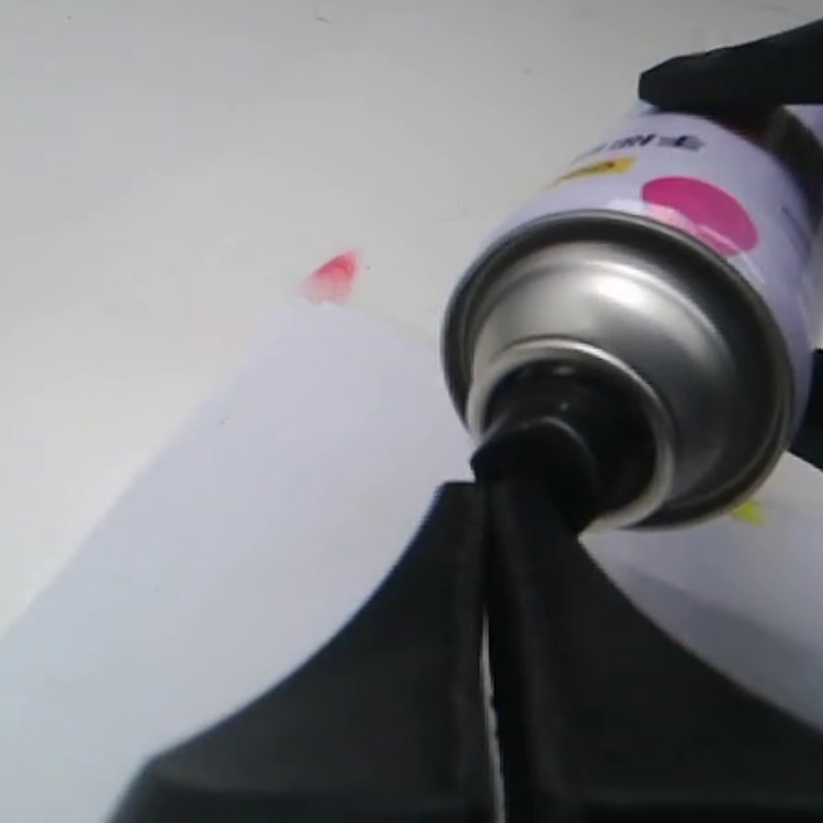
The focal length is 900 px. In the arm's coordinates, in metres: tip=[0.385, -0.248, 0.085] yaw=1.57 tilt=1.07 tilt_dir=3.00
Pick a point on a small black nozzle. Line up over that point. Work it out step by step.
Small black nozzle: pixel (563, 434)
Where the gripper would land: (370, 785)
Offset right in the picture ≈ 0.005 m
Offset up in the picture ≈ 0.014 m
Picture right, in the arm's axes = (cos(yaw), sin(yaw)) = (cos(1.57), sin(1.57)) = (0.001, 1.000)
Picture up, in the arm's axes = (-sin(yaw), cos(yaw)) = (-1.000, 0.001)
Move = offset right × picture right + offset up × picture up = 0.005 × (0.001, 1.000) + 0.014 × (-1.000, 0.001) = (-0.014, 0.005) m
Goal = tip + move = (0.385, -0.248) + (-0.014, 0.005) = (0.371, -0.243) m
Distance to move = √((-0.014)² + 0.005²) = 0.015 m
Lined up before moving (within 0.02 m)? 0.015 < 0.02, so yes
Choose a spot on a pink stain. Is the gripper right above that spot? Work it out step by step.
Pink stain: pixel (333, 272)
Where the gripper would land: (370, 785)
Offset right in the picture ≈ -0.023 m
Offset up in the picture ≈ 0.161 m
Picture right, in the arm's axes = (cos(yaw), sin(yaw)) = (cos(1.57), sin(1.57)) = (0.001, 1.000)
Picture up, in the arm's axes = (-sin(yaw), cos(yaw)) = (-1.000, 0.001)
Move = offset right × picture right + offset up × picture up = -0.023 × (0.001, 1.000) + 0.161 × (-1.000, 0.001) = (-0.161, -0.023) m
Goal = tip + move = (0.385, -0.248) + (-0.161, -0.023) = (0.224, -0.271) m
Distance to move = √((-0.161)² + (-0.023)²) = 0.163 m
Lined up (within 0.02 m)? 0.163 ≥ 0.02, so no
